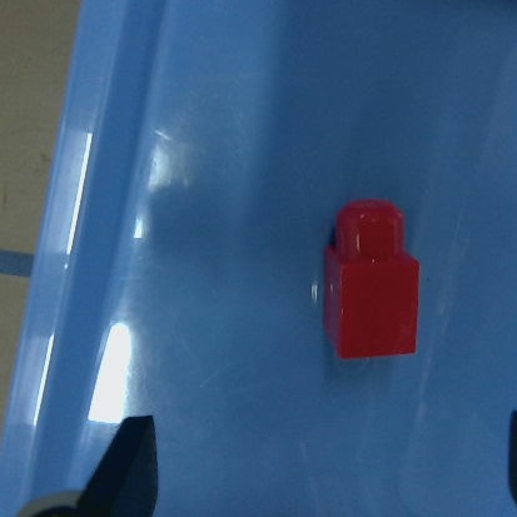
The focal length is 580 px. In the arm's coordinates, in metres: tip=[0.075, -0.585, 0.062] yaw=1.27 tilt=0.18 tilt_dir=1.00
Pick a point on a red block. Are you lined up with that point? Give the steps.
Red block: at (371, 273)
Where the gripper would land: (285, 338)
Gap right in the image ≈ 0.027 m
Gap up in the image ≈ 0.030 m
Image right, in the arm's axes = (cos(yaw), sin(yaw)) = (cos(1.27), sin(1.27)) = (0.296, 0.955)
Image up, in the arm's axes = (-sin(yaw), cos(yaw)) = (-0.955, 0.296)
Move = gap right * image right + gap up * image up = 0.027 * (0.296, 0.955) + 0.030 * (-0.955, 0.296) = (-0.021, 0.035) m
Target = tip + move = (0.075, -0.585) + (-0.021, 0.035) = (0.054, -0.550) m
Length of the move = sqrt((-0.021)^2 + 0.035^2) = 0.041 m
Lined up (within 0.02 m)? 0.041 >= 0.02, so no
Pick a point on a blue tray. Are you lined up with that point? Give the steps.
Blue tray: at (473, 71)
Where the gripper would land: (285, 338)
Gap right in the image ≈ 0.074 m
Gap up in the image ≈ 0.100 m
Image right, in the arm's axes = (cos(yaw), sin(yaw)) = (cos(1.27), sin(1.27)) = (0.296, 0.955)
Image up, in the arm's axes = (-sin(yaw), cos(yaw)) = (-0.955, 0.296)
Move = gap right * image right + gap up * image up = 0.074 * (0.296, 0.955) + 0.100 * (-0.955, 0.296) = (-0.074, 0.100) m
Target = tip + move = (0.075, -0.585) + (-0.074, 0.100) = (0.001, -0.485) m
Length of the move = sqrt((-0.074)^2 + 0.100^2) = 0.124 m
Lined up (within 0.02 m)? 0.124 >= 0.02, so no
